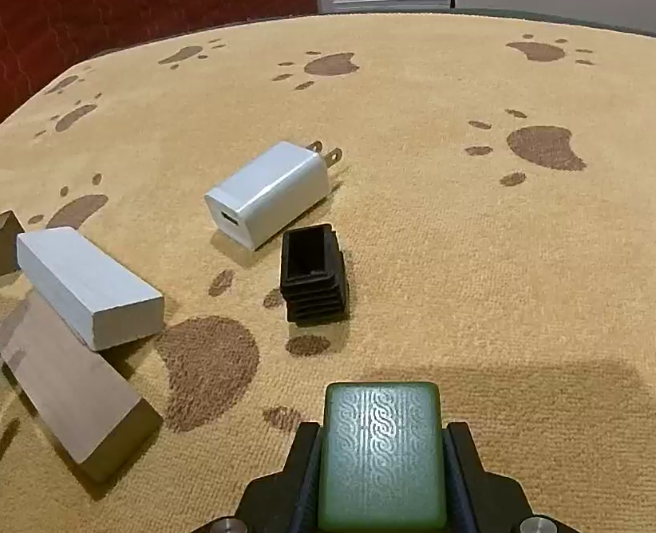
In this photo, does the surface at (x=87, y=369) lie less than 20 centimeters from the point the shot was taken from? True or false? True
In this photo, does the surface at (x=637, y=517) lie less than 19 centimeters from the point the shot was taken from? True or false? True
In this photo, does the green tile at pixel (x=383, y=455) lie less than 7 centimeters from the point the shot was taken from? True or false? False
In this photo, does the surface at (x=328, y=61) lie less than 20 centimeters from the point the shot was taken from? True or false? False
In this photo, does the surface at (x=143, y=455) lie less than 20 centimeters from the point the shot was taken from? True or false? True
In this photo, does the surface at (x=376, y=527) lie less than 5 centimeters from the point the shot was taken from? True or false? False
